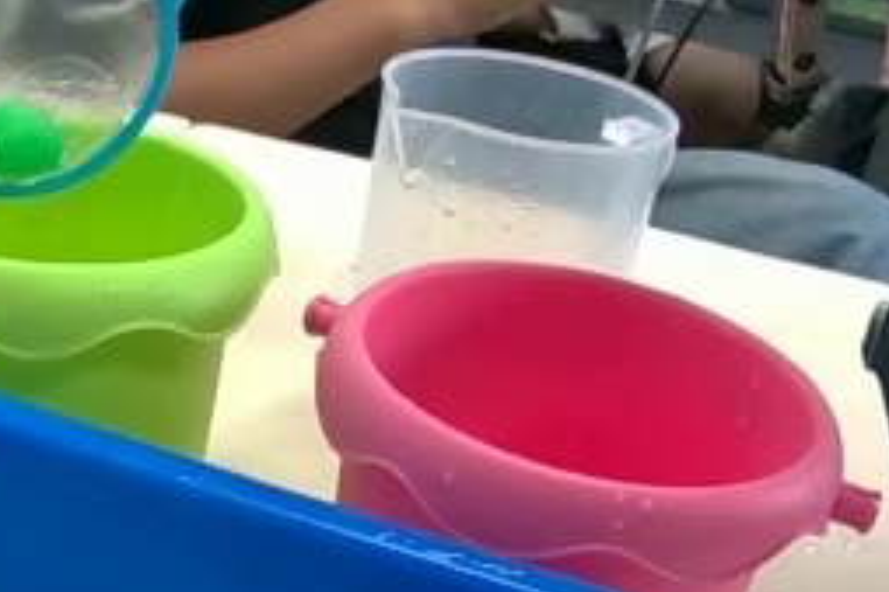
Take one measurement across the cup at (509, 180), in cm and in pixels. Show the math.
True size ~ 7.7 cm
Opposite edges: (377, 161), (651, 201)
Apparent size = sqrt((651 - 377)**2 + (201 - 161)**2) = 277 px
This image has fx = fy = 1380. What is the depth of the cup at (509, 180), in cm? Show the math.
Distance = focal length * true size / apparent size = 1380 * 7.7 / 277 = 38.4 cm
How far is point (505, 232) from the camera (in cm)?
37.5
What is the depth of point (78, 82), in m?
0.32
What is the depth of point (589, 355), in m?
0.32
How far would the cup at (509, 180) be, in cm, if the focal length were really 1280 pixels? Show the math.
Distance = focal length * true size / apparent size = 1280 * 7.7 / 277 = 35.6 cm
